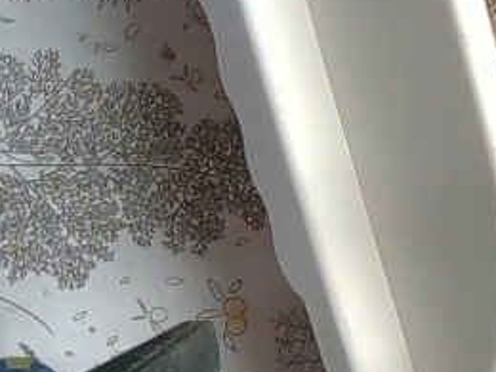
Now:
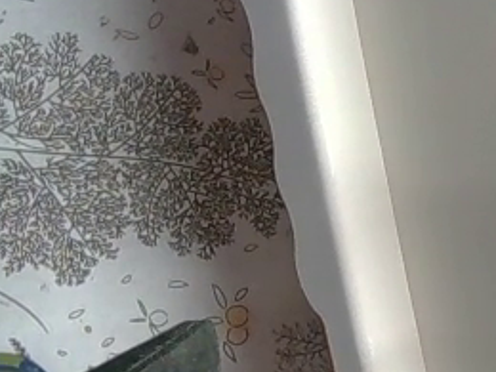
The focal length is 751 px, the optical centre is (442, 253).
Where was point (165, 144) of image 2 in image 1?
[150, 148]
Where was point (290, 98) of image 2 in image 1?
[254, 92]
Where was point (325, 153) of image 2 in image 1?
[290, 142]
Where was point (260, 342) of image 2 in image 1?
[259, 331]
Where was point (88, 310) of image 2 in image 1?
[91, 311]
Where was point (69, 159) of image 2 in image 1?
[60, 169]
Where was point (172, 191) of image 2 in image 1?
[162, 193]
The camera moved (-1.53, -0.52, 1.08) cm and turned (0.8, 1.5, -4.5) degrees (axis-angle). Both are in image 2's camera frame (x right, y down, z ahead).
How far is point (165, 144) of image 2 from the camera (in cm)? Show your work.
Same point in image 1: (150, 148)
Lens distortion: small
Corrected for the turn = (150, 148) rotated by (-0.8, -1.5, 4.5) degrees = (137, 134)
Parallax in x = 137 - 165 = -28 px
Pixels from centre = 137 - 442 = -305 px
Depth = (focal length * move right - pixels from centre * move ahead) / parallax = (751 * (-1.53) - (-305) * 1.08) / (-28) = (-1149.03 - (-329.4)) / (-28) = -819.63 / (-28) = 29.3 cm
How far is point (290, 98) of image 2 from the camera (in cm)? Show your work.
Same point in image 1: (254, 92)
Lens distortion: small
Corrected for the turn = (254, 92) rotated by (-0.8, -1.5, 4.5) degrees = (246, 87)
Parallax in x = 246 - 290 = -44 px
Pixels from centre = 246 - 442 = -196 px
Depth = (focal length * move right - pixels from centre * move ahead) / parallax = (751 * (-1.53) - (-196) * 1.08) / (-44) = (-1149.03 - (-211.68)) / (-44) = -937.35 / (-44) = 21.3 cm
